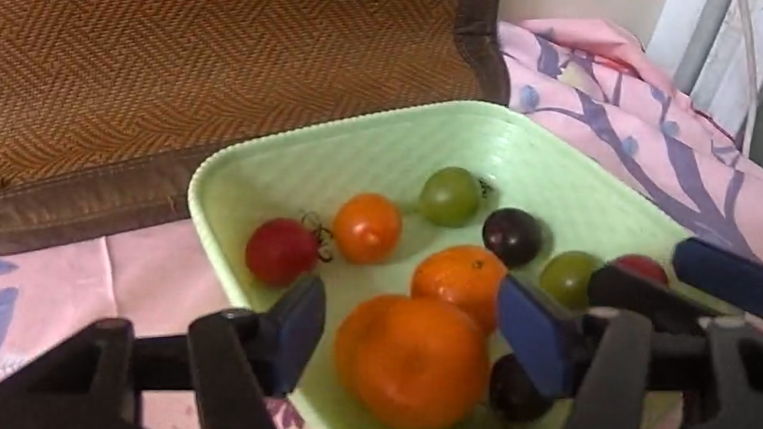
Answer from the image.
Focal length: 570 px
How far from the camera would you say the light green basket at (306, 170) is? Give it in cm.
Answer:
~23.7 cm
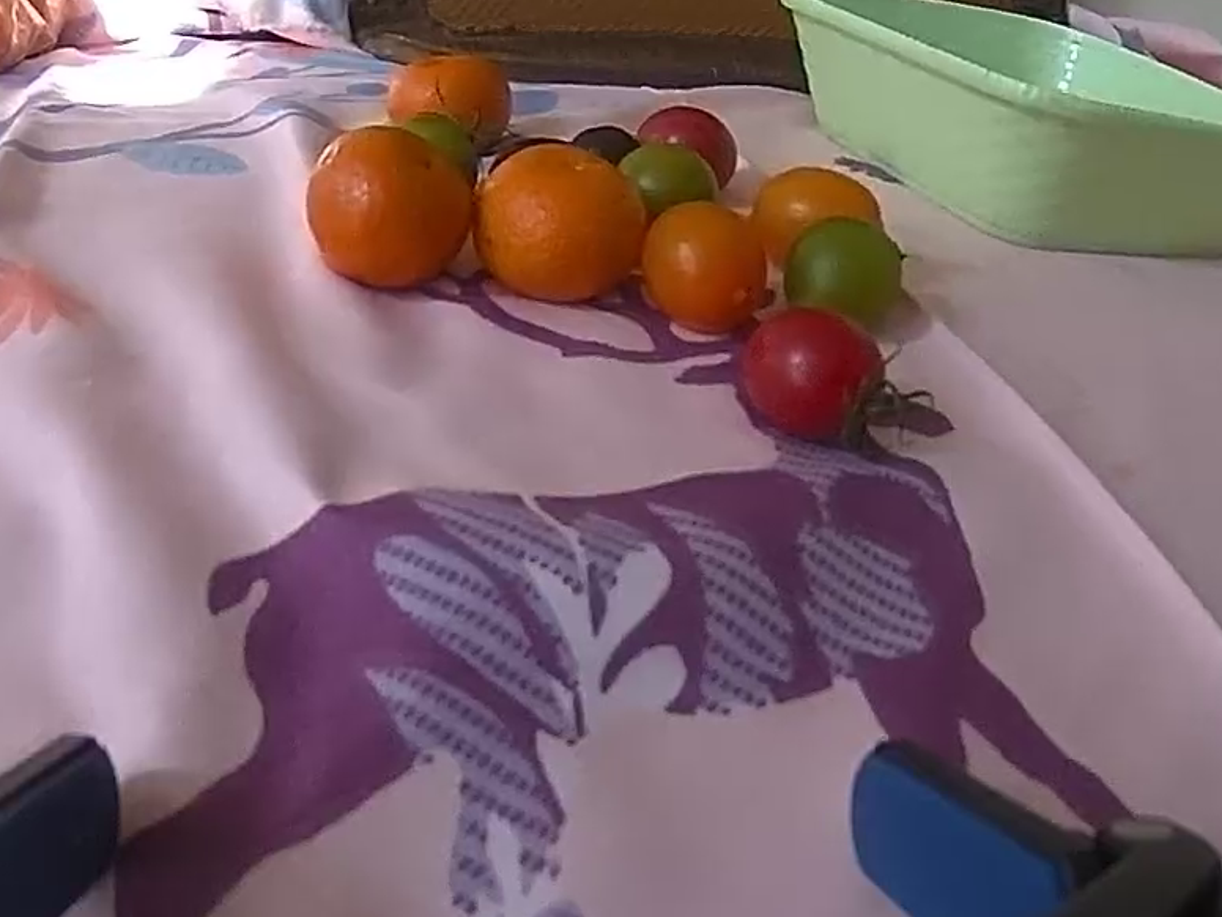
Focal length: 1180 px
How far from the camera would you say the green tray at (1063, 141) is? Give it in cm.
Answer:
~31.1 cm
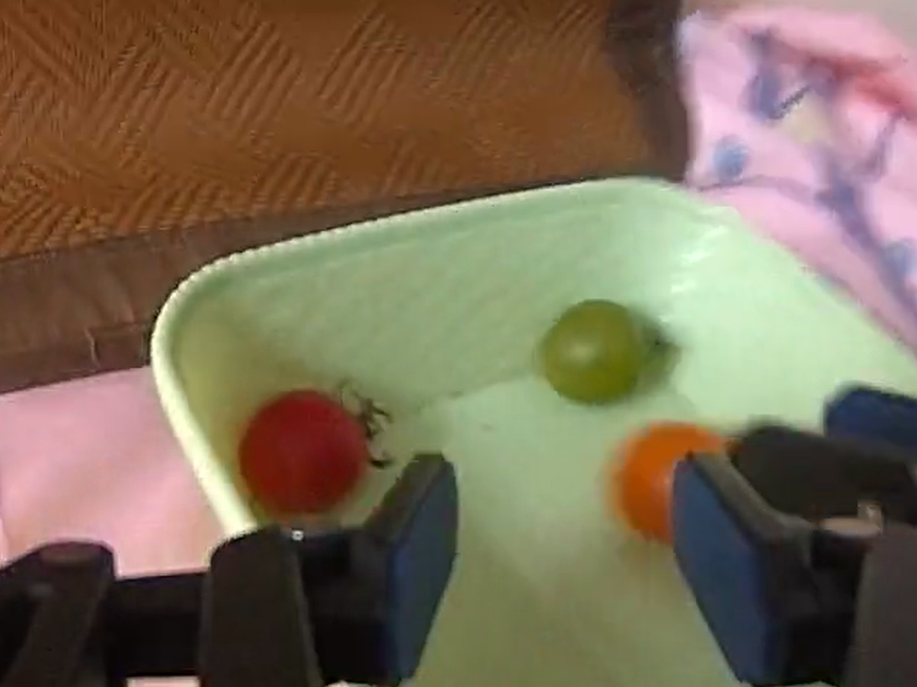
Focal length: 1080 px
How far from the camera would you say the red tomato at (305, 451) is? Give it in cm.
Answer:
~22.4 cm
